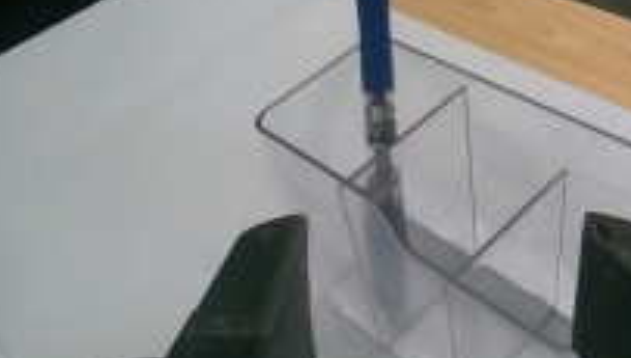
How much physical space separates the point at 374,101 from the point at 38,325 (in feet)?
0.623

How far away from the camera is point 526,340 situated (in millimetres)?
166

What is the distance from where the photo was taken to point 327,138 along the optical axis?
0.246 m

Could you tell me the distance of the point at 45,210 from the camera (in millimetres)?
373

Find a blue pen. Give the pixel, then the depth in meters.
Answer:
[377, 91], 0.240 meters

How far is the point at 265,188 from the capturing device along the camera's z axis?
1.148 feet

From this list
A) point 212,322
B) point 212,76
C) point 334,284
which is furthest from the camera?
point 212,76

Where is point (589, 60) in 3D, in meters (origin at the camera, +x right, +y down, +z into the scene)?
(0.166, -0.072, 0.399)

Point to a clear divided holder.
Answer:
(474, 266)

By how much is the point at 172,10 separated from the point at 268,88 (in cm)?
13.2

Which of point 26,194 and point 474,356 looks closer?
point 474,356

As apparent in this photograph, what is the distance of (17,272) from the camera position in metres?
0.343

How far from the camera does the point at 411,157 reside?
223 mm

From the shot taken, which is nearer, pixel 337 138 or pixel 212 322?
pixel 212 322

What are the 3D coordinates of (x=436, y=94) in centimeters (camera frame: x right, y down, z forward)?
(4.2, -2.9, 23.2)

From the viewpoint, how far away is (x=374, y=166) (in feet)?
0.698

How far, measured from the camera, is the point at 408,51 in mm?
236

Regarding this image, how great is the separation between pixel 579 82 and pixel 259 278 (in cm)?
34.7

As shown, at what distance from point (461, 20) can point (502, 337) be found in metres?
0.322
